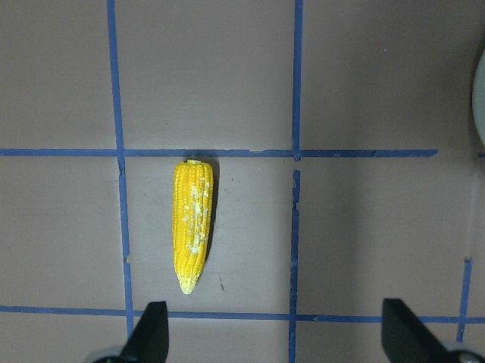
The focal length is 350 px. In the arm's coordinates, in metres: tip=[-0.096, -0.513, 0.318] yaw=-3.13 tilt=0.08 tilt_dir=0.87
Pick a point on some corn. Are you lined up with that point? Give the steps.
Corn: at (192, 175)
Spot straight below the gripper: (265, 186)
Offset right in the image ≈ -0.092 m
Offset up in the image ≈ 0.021 m
Image right, in the arm's axes = (cos(yaw), sin(yaw)) = (cos(-3.13), sin(-3.13)) = (-1.000, -0.012)
Image up, in the arm's axes = (-sin(yaw), cos(yaw)) = (0.012, -1.000)
Move = offset right × image right + offset up × image up = -0.092 × (-1.000, -0.012) + 0.021 × (0.012, -1.000) = (0.092, -0.020) m
New position = tip + move = (-0.096, -0.513) + (0.092, -0.020) = (-0.004, -0.533) m
Length of the move = √(0.092² + (-0.020)²) = 0.094 m
Lined up (within 0.02 m)? 0.094 ≥ 0.02, so no
